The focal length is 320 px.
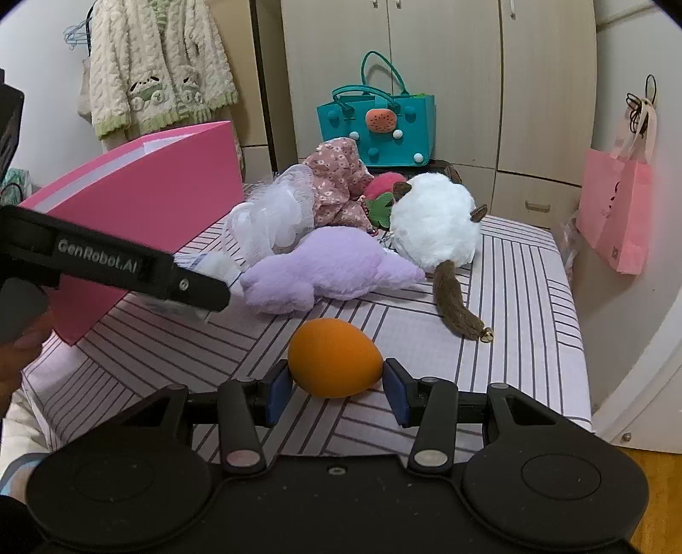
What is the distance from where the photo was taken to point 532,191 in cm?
88.4

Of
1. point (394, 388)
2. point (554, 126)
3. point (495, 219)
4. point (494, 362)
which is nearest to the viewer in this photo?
point (394, 388)

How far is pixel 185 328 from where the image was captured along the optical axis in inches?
8.27

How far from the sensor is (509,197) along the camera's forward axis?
3.044 ft

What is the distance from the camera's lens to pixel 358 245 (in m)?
0.208

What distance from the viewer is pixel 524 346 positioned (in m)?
0.178

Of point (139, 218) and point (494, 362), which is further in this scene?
point (139, 218)

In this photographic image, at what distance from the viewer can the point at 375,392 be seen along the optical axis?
6.41 inches

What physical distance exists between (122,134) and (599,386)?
5.168 feet

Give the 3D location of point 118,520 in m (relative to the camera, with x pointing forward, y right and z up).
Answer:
(0.034, -0.037, -0.038)

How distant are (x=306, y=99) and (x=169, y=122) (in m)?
0.455

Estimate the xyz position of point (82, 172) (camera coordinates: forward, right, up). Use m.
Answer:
(0.305, -0.345, 0.166)

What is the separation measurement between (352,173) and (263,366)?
6.96 inches

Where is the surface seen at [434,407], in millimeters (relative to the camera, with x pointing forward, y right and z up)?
(88, 29, -34)

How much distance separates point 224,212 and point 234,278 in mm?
200

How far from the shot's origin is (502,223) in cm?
30.6

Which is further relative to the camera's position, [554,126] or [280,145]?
[280,145]

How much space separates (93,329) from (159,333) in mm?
77

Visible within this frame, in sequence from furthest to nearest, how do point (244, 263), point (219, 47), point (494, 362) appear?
point (219, 47) > point (244, 263) > point (494, 362)

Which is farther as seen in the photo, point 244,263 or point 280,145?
point 280,145

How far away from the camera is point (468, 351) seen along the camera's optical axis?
0.180m

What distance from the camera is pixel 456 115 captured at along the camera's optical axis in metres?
0.814

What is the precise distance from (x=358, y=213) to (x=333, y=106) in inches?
24.38
